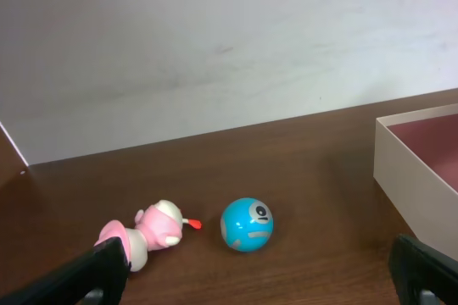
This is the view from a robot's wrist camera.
Question: What is the distance between the camera and the blue ball? Measure in centimetres.
Answer: 28.8 cm

Question: Along the approach vector, what's the offset from the TCP to the pink toy? Measure in centimetres.
Answer: 17.4 cm

Question: Measure the sideways offset of the pink toy from the jaws. Measure in centimetres.
Answer: 12.3 cm left

Question: For alignment with the blue ball, would you move the gripper left or right?
Answer: left

